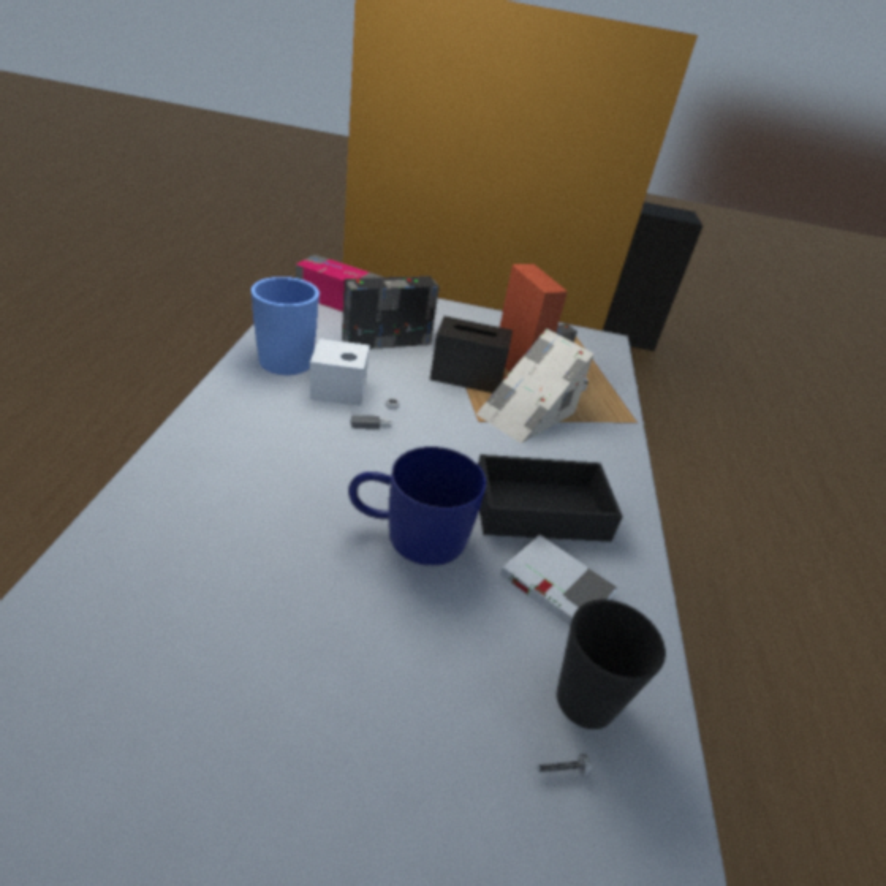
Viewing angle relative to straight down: 53 deg
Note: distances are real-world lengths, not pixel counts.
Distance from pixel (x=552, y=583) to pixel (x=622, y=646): 11 cm
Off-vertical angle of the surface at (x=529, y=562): 90 deg
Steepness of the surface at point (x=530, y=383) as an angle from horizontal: 38 deg
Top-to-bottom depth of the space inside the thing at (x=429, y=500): 8 cm
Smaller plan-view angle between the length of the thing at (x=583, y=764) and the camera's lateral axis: 9 deg
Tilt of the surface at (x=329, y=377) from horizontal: 90 deg
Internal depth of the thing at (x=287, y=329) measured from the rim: 10 cm
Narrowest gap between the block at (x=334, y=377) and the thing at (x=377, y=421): 4 cm
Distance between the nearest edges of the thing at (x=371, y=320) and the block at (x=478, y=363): 4 cm
